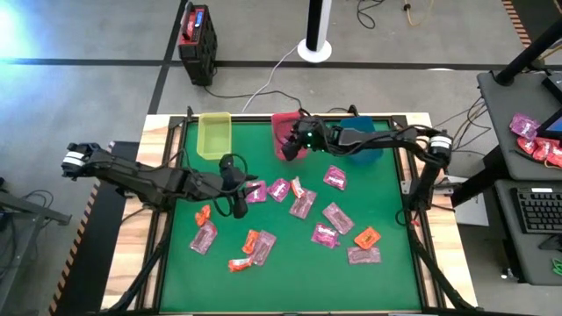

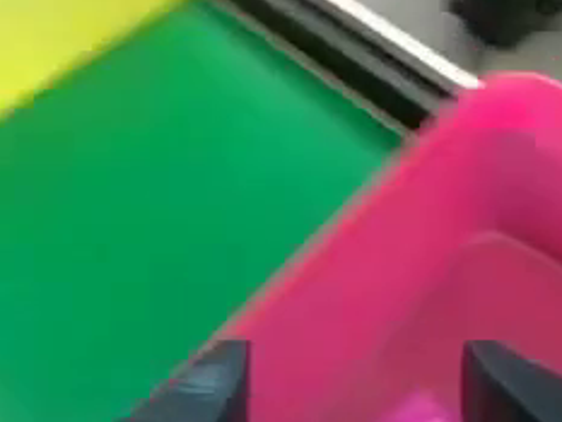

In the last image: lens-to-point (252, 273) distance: 27.5 centimetres
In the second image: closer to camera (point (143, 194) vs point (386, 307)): Point (386, 307)
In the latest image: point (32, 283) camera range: 28.0 centimetres
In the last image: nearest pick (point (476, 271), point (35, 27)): Point (476, 271)
